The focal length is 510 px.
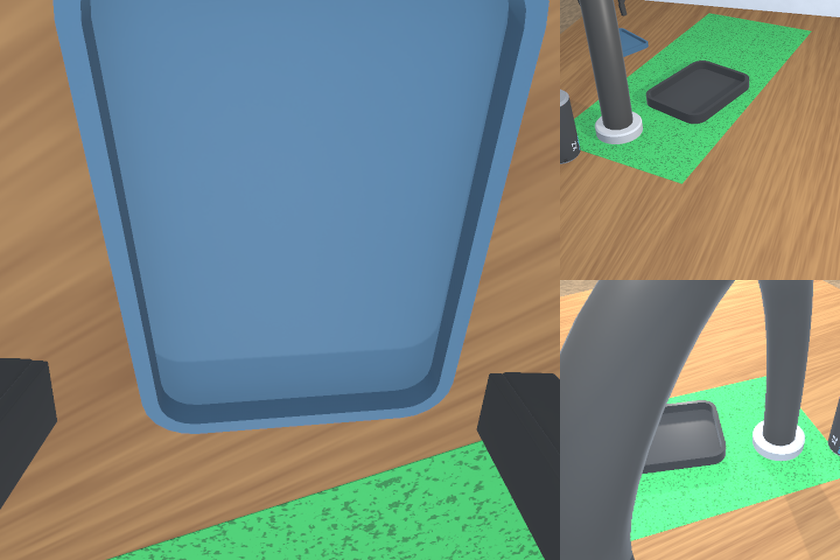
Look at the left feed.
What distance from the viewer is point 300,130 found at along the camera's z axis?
11.7 centimetres

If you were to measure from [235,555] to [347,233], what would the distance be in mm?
164

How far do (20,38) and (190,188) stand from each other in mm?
45

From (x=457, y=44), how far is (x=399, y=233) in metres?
0.047

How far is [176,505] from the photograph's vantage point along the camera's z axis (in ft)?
0.658

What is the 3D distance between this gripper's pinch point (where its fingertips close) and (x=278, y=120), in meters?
0.066

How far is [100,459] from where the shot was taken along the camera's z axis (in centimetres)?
18.2

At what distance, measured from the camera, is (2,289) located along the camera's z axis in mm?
140

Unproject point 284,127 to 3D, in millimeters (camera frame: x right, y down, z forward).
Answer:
(1, -35, 117)

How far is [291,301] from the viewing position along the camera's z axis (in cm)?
14.5

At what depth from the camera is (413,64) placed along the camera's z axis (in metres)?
0.111

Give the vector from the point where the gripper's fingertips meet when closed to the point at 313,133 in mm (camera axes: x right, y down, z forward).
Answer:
(9, -52, 40)

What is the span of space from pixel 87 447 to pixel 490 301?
142 mm

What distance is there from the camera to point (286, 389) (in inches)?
6.49

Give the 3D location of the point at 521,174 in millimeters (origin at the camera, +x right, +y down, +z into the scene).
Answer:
(63, -28, 131)

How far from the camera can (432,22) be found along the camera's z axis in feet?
0.349

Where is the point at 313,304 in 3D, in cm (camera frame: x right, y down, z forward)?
(1.0, 0.7, 14.6)

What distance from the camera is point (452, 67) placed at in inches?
4.39

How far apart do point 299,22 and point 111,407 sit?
127 millimetres

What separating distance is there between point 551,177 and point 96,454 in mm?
168
